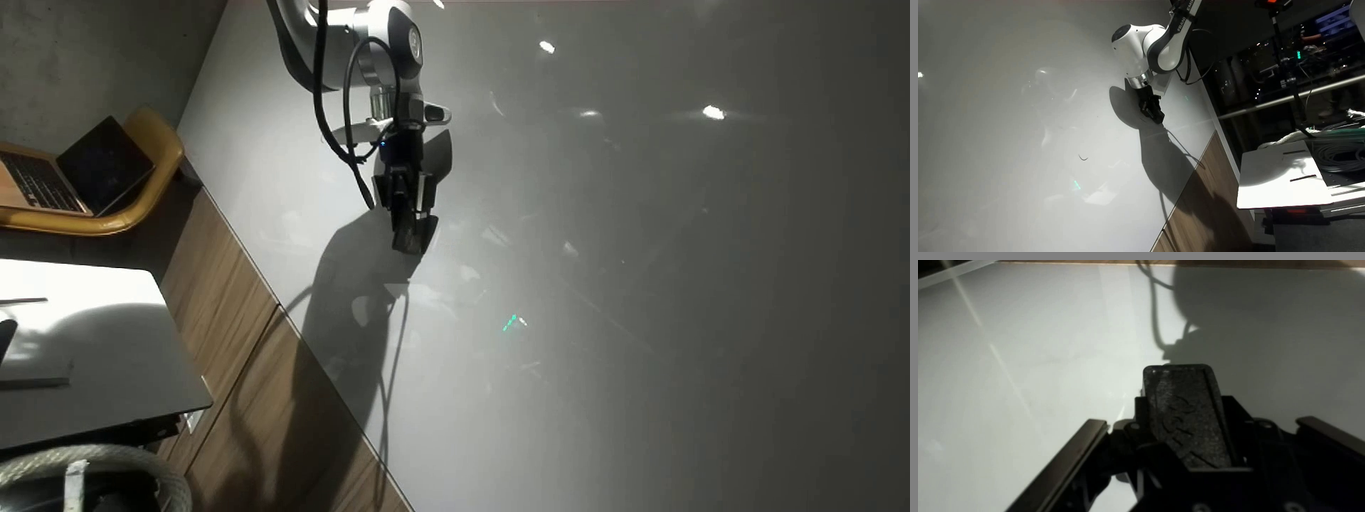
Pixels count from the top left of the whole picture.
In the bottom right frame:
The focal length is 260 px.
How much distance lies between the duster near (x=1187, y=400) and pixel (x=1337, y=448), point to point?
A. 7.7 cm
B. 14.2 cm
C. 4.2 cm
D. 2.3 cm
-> A. 7.7 cm
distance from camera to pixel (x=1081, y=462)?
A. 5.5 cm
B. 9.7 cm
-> B. 9.7 cm
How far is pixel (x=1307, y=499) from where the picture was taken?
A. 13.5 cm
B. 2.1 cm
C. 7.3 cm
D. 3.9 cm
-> C. 7.3 cm
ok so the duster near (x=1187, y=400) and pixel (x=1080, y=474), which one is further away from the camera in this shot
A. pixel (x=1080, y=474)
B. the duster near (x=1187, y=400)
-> B. the duster near (x=1187, y=400)
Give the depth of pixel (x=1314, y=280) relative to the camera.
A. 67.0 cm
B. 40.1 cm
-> B. 40.1 cm
